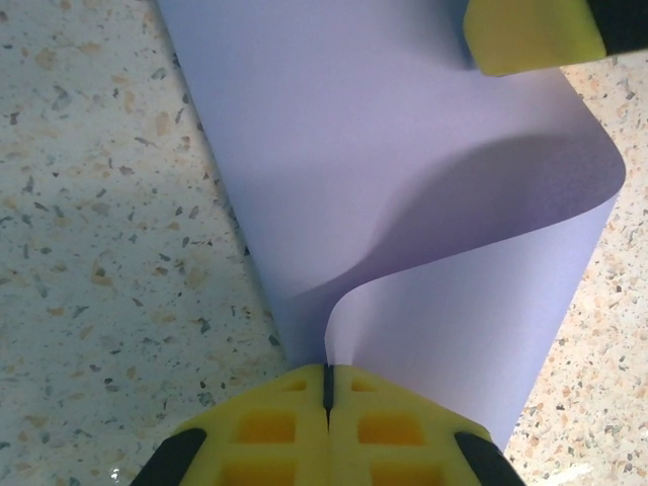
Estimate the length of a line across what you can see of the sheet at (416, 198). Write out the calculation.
Real size ~ 11.3 cm
Opposite edges: (199, 114), (587, 264)
Size in the image = sqrt((587 - 199)**2 + (264 - 114)**2) = 416 px
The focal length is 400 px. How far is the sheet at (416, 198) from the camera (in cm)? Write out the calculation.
Depth = focal length * real size / size in the image = 400 * 11.3 / 416 = 10.9 cm
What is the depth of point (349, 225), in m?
0.10
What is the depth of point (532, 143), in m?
0.11
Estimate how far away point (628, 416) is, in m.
0.12
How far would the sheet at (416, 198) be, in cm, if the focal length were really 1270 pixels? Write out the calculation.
Depth = focal length * real size / size in the image = 1270 * 11.3 / 416 = 34.5 cm
